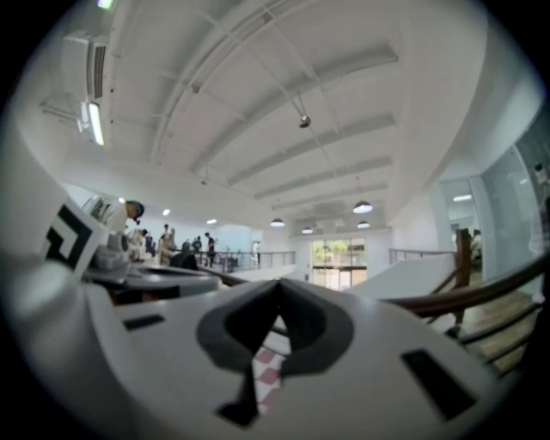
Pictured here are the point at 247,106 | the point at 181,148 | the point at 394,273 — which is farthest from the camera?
the point at 181,148

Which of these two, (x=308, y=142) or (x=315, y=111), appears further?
(x=308, y=142)

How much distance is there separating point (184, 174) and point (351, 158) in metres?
5.27

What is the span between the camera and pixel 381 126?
77.93 inches

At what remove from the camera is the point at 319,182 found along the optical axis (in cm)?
438.4

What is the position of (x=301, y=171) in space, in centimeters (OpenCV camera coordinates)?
(78.7, -154.7, 421.1)

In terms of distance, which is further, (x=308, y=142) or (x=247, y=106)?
(x=308, y=142)

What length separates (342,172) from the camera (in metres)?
3.80

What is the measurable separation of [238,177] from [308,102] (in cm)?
342.0

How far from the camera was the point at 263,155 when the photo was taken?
3.61 meters

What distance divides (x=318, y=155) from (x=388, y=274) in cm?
325.9

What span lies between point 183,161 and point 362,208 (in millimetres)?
5462

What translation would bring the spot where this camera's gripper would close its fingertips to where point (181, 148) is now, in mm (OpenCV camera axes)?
(-2567, -1896, 2645)

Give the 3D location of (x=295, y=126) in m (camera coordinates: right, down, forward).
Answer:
(0.388, -2.041, 2.564)

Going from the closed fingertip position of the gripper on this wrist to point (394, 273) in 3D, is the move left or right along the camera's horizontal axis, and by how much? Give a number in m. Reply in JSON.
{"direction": "right", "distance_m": 1.511}

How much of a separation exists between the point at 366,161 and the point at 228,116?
388.7cm

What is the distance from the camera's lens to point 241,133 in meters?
2.36

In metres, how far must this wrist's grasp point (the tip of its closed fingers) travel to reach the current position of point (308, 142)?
3.60

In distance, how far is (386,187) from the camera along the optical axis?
4.04 m

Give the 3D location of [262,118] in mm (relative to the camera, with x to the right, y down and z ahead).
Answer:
(-285, -1823, 2036)

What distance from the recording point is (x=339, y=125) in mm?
2327

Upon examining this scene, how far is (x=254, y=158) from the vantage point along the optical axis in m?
3.72

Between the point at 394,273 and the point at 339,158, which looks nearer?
the point at 394,273

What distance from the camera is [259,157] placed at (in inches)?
144.56

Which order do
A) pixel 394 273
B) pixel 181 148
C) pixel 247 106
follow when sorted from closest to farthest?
pixel 394 273 < pixel 247 106 < pixel 181 148

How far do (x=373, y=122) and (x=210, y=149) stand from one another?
4.03 meters
